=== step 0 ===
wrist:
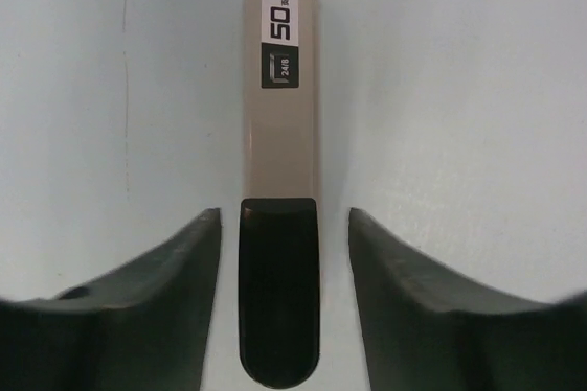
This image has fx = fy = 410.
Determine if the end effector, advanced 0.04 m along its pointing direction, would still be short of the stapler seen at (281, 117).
no
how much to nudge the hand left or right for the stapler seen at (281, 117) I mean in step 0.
0.001 m to the left
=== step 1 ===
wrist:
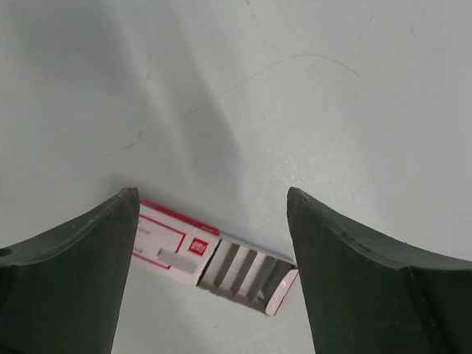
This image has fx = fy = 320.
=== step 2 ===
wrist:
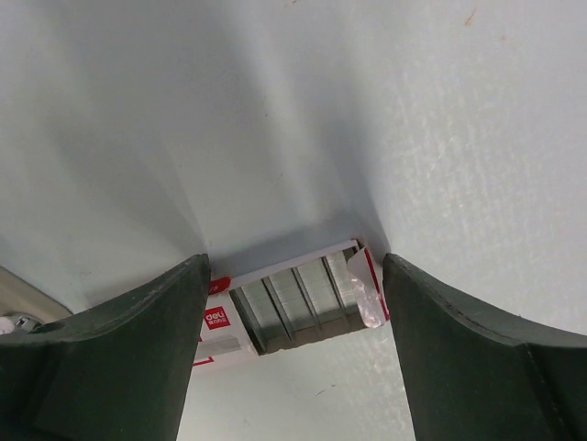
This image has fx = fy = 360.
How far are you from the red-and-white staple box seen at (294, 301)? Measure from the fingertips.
0.020 m
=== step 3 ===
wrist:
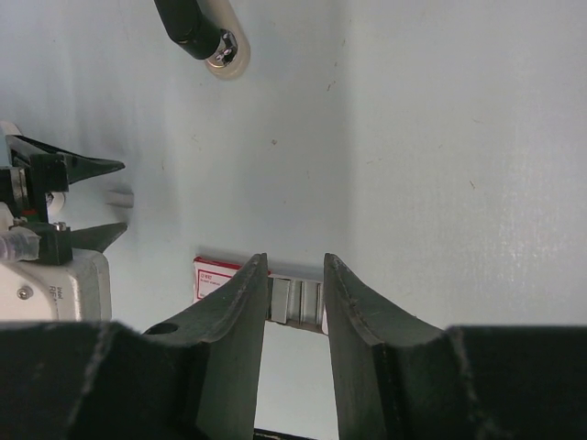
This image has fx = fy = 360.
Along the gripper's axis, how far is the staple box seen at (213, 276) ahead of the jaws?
0.072 m
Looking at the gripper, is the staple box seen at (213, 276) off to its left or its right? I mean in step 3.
left
